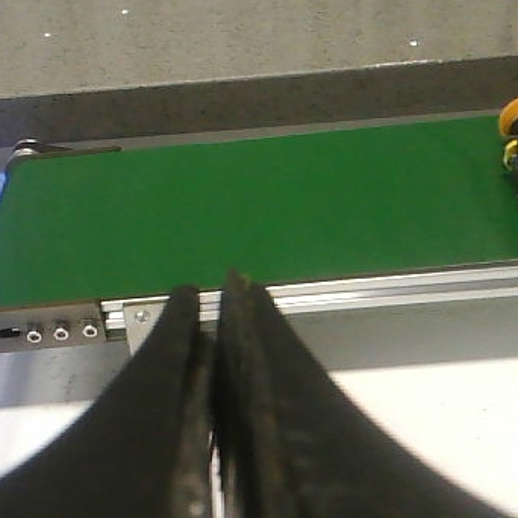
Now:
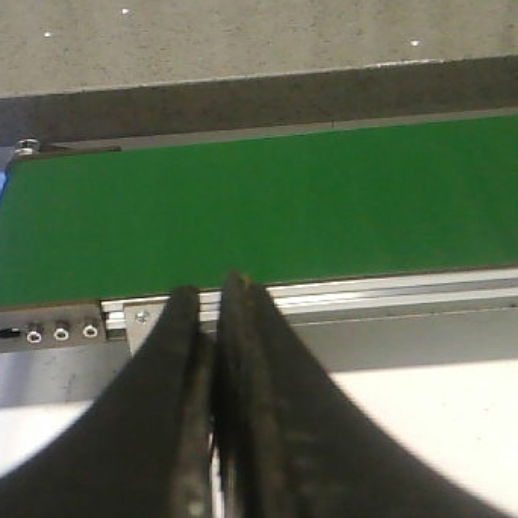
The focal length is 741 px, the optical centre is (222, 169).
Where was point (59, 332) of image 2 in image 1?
[59, 332]
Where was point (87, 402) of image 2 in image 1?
[86, 401]
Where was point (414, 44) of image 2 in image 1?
[413, 45]
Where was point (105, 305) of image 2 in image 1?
[104, 304]
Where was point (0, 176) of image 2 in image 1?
[0, 176]
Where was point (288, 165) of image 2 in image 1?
[287, 165]
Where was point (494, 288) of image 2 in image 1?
[492, 288]
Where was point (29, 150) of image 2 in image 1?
[29, 150]
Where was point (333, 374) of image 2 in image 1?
[333, 374]
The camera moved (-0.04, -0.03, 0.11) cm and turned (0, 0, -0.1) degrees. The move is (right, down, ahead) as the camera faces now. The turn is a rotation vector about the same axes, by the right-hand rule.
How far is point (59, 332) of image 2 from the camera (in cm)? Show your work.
Same point in image 1: (59, 332)
Lens distortion: small
Without the rotation = (59, 332) rotated by (0, 0, 0.1) degrees = (59, 332)
Parallax in x = 59 - 59 = 0 px, too small to triangulate
Depth ~ 38.5 cm
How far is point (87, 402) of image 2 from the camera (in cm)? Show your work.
Same point in image 1: (86, 401)
Lens distortion: small
Without the rotation = (86, 401) rotated by (0, 0, 0.1) degrees = (86, 401)
Parallax in x = 86 - 87 = -1 px, too small to triangulate
Depth ~ 41.9 cm
